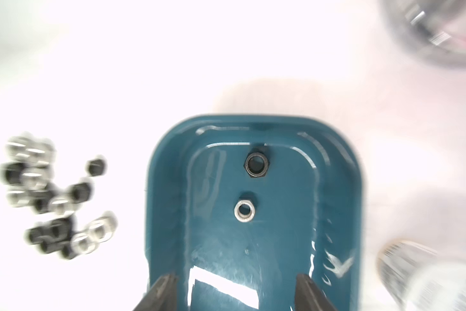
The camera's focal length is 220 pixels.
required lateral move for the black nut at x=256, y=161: Right.
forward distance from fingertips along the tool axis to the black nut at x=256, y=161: 5.2 inches.
